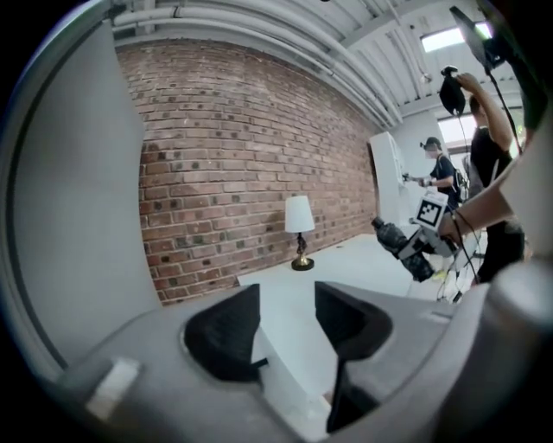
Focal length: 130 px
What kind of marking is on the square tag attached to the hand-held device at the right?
It has a blocky black-and-white pattern, like a printed code.
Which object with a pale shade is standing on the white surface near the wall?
Lamp
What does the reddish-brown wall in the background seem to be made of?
It seems to be made of bricks with pale mortar between them.
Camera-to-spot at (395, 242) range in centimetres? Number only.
29.7
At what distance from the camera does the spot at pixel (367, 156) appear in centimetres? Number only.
140.1
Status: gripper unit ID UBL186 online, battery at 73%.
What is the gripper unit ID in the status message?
UBL186
